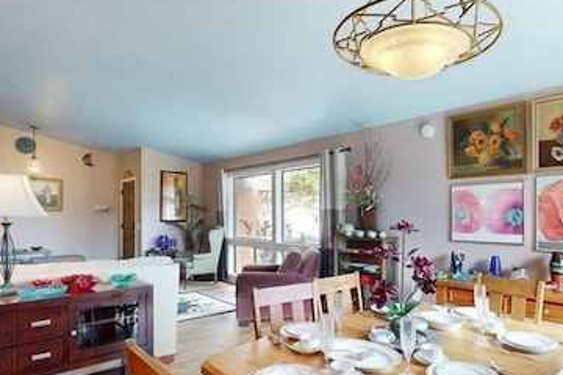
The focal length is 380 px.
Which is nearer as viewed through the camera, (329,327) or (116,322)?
(329,327)

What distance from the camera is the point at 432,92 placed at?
317 cm

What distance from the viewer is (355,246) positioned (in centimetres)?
419

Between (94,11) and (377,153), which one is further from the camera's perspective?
(377,153)

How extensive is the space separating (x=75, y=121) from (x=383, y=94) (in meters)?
4.55

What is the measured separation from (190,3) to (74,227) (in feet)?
20.2

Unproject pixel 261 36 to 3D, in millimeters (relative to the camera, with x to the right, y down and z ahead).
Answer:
(-100, -1036, 2756)

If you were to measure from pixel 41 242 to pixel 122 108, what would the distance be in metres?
3.65

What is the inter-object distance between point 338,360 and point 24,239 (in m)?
7.20

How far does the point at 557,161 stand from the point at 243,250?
5.08 m

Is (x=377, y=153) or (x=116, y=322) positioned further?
(x=377, y=153)

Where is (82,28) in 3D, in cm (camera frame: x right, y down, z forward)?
(-138, -112, 306)

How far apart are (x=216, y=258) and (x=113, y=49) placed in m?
3.95

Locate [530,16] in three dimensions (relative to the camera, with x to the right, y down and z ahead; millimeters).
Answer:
(1430, -971, 2027)

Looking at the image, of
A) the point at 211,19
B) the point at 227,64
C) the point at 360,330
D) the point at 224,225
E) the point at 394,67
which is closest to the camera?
the point at 394,67

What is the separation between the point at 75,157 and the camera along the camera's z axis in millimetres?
7559

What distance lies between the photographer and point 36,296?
7.80ft

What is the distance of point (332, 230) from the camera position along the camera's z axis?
14.0ft

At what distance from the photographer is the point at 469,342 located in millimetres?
1450

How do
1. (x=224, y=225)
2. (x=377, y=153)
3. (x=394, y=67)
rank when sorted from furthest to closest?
(x=224, y=225), (x=377, y=153), (x=394, y=67)

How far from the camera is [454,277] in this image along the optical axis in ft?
9.67

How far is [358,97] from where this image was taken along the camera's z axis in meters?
3.53

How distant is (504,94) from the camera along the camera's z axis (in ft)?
9.65
